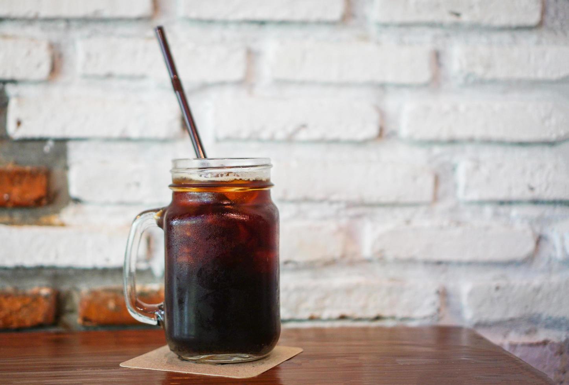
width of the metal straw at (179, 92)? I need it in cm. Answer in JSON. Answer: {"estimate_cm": 0.5}
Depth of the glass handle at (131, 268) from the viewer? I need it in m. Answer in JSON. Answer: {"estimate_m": 0.607}
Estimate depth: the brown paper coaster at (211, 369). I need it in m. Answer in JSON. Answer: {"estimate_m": 0.556}
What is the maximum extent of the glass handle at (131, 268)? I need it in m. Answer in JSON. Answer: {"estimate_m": 0.077}
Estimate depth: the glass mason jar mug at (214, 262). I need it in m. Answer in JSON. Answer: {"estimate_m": 0.559}
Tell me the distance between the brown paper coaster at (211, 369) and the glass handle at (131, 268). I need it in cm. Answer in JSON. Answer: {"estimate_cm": 10.2}
